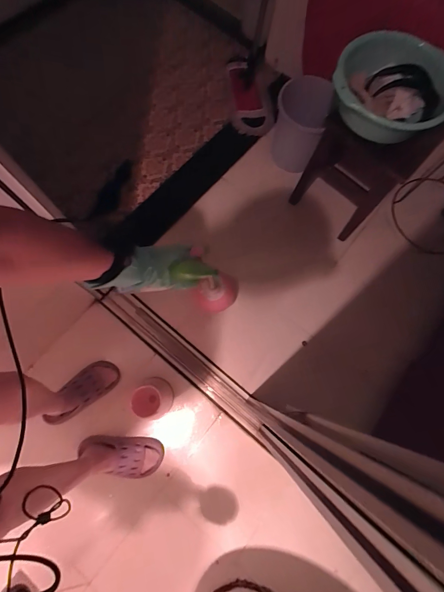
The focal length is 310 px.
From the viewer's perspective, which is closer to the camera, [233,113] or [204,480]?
[204,480]

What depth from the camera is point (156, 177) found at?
130.8 cm

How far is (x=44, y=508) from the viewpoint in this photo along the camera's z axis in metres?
0.699

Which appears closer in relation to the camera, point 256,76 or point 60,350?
point 60,350

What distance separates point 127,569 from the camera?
0.980 metres

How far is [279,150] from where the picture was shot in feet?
5.766

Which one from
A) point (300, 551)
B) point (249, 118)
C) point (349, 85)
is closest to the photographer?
point (349, 85)

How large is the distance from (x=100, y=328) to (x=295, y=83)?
1.169 meters

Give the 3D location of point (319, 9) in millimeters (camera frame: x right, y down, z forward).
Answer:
(360, -1059, 1107)

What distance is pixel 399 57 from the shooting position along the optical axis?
0.812m

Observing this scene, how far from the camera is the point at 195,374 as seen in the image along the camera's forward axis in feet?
3.611

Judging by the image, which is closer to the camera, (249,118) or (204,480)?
(204,480)

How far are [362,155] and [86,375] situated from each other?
1.229m

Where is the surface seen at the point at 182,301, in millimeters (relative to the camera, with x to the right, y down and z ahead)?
(-139, 19, 1116)

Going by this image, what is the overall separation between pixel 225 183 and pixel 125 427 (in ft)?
3.371

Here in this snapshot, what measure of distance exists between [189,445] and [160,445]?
0.320ft

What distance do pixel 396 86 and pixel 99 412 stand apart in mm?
1381

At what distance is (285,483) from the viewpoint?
1.026 metres

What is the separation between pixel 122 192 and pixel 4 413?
0.965m

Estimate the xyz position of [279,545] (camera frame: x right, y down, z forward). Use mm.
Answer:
(182, 784, 1009)

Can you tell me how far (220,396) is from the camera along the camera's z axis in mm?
1104

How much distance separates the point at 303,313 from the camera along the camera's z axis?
3.909ft

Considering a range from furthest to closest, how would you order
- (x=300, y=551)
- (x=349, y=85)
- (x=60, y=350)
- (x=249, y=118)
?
(x=249, y=118) > (x=60, y=350) > (x=300, y=551) > (x=349, y=85)
